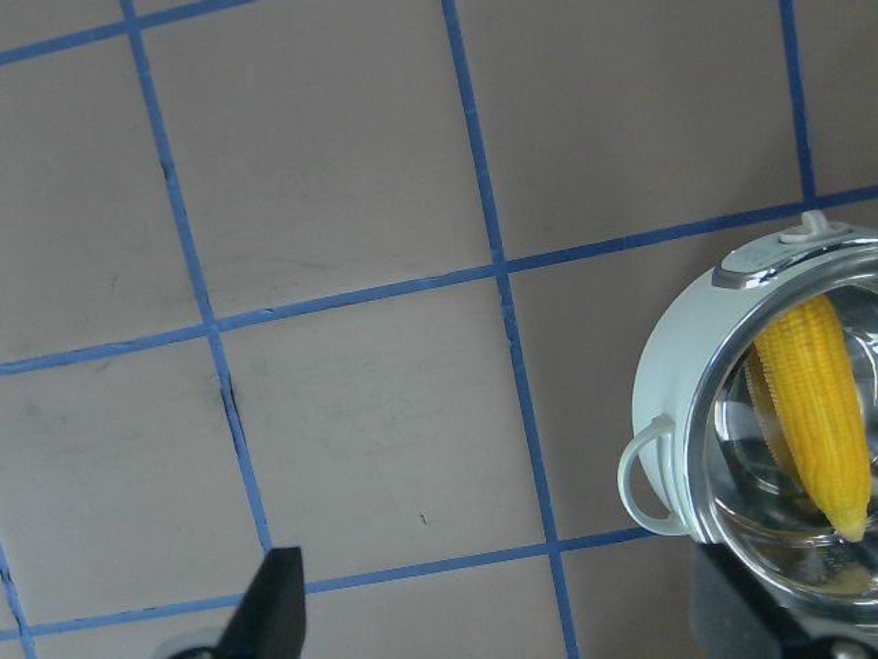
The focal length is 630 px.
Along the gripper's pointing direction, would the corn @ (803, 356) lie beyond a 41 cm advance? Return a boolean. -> False
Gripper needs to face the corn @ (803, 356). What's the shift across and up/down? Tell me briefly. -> 21.9 cm right and 1.6 cm up, then it's aligned.
